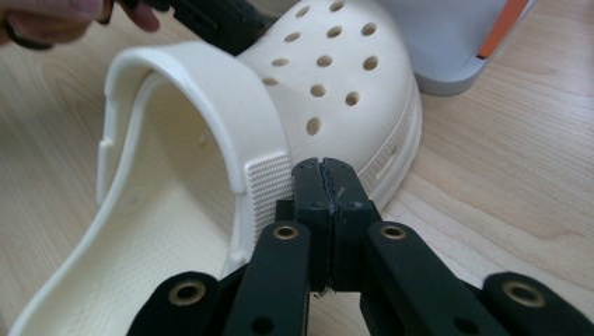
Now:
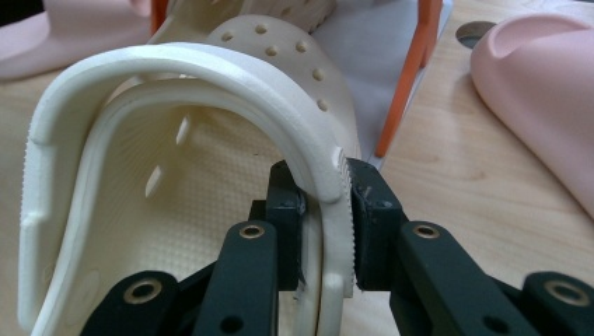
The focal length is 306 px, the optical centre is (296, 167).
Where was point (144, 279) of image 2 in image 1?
on the gripper
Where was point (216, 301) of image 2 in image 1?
on the gripper
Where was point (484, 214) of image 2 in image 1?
out of view
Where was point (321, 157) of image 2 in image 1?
moved
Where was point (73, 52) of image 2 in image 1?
out of view
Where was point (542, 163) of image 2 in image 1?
out of view
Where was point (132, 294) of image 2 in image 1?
on the gripper
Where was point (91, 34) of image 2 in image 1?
out of view
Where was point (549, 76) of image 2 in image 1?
out of view
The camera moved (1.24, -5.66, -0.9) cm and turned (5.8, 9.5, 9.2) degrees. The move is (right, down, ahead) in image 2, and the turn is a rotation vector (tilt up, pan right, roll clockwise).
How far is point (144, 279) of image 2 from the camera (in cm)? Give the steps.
In image 1: it moves with the camera, so can't triangulate
Estimated depth ≈ 5.9 cm
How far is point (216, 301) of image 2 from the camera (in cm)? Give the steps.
In image 1: it moves with the camera, so can't triangulate
Estimated depth ≈ 5.1 cm
